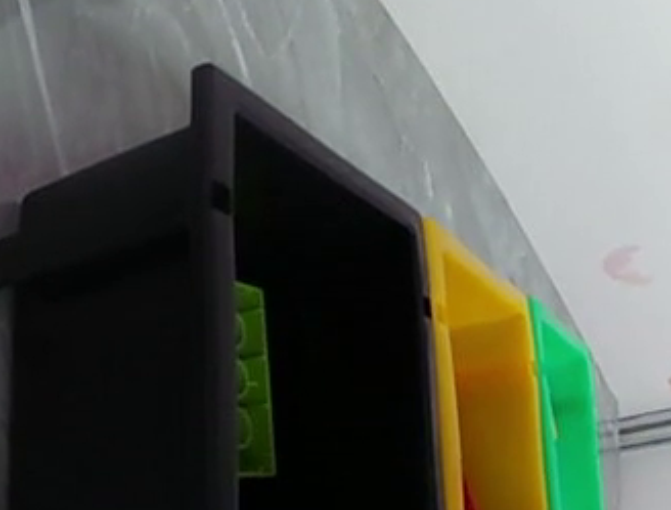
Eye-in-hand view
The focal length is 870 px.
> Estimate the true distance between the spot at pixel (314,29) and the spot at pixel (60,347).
282 mm.
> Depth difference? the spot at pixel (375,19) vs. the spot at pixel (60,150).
272 mm.
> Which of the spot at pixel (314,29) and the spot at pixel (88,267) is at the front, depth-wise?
The spot at pixel (88,267).
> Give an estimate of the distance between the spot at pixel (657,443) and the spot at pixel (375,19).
657 mm.
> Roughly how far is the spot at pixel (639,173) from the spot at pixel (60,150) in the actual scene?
513 mm.
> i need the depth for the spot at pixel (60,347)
209 mm.
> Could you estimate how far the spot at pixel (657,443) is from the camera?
944 mm.
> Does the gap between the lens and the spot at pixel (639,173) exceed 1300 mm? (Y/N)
N.
